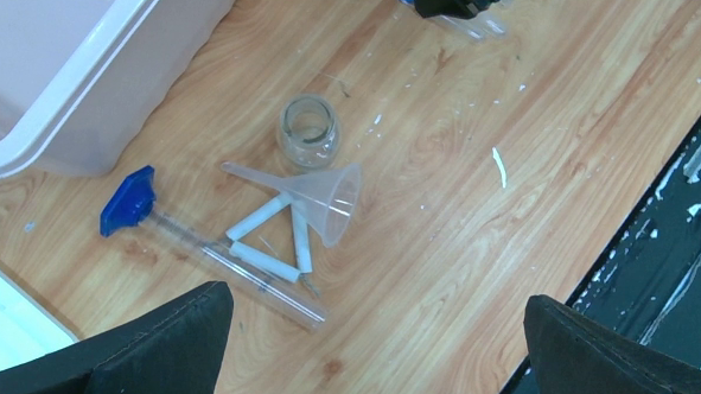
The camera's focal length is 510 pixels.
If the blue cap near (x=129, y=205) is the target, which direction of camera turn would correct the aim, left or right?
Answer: Left
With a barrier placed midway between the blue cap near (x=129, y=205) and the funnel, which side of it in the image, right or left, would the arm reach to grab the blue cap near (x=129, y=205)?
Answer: Left
